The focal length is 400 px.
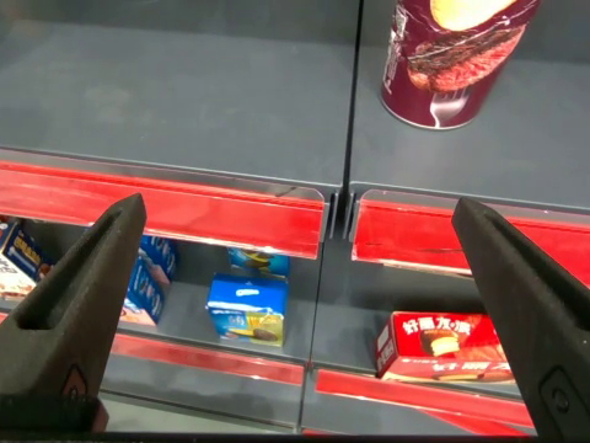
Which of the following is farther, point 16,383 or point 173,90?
point 173,90

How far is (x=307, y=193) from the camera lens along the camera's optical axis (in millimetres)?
244

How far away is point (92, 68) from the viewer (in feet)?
0.994

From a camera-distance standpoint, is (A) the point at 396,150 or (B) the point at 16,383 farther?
(A) the point at 396,150

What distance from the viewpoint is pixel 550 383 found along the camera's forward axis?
0.082 meters

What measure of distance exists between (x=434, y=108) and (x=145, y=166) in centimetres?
18.5

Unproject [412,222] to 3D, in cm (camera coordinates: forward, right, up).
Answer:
(24.1, 6.8, 0.0)

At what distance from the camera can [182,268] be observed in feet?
2.217

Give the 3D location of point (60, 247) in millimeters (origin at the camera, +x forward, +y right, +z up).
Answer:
(659, -399, -45)

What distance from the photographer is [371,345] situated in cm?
62.0

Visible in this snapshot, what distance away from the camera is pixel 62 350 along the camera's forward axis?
0.230ft

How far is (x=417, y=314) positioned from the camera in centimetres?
52.7

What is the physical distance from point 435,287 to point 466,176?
463 millimetres

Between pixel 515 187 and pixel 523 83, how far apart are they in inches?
3.87

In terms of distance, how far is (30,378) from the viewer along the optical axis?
0.063 m

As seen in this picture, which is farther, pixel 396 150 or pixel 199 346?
pixel 199 346

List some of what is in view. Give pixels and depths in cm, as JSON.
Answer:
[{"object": "blue packet", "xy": [247, 308], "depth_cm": 50.6}, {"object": "red box", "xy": [448, 346], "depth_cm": 50.6}]

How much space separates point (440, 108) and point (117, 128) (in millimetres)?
212
